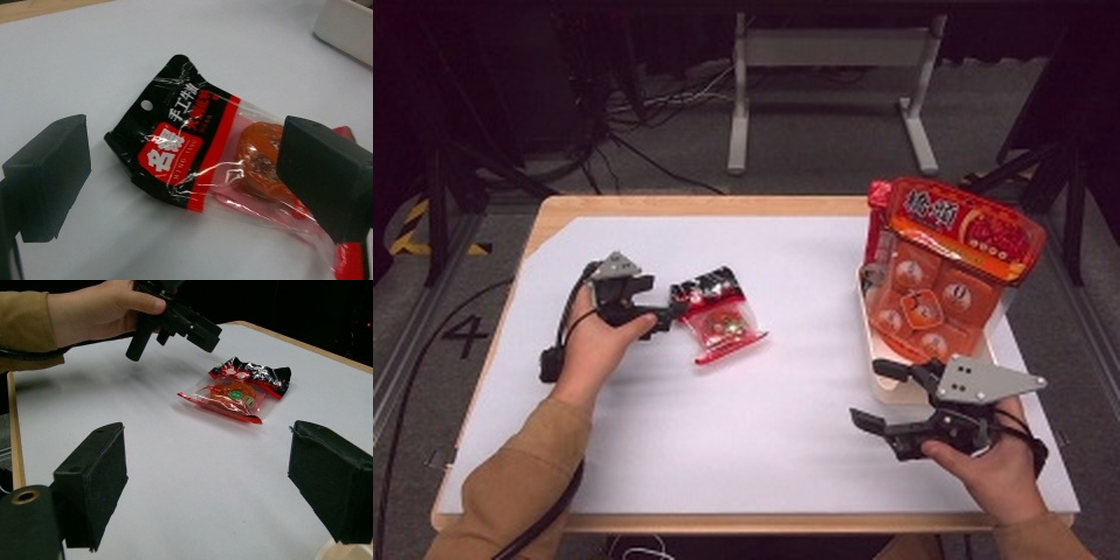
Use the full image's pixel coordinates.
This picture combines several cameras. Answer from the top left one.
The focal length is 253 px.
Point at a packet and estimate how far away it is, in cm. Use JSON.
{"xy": [193, 163], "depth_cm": 15.0}
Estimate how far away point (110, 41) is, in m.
0.237
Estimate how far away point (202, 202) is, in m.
0.137
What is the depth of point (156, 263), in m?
0.126
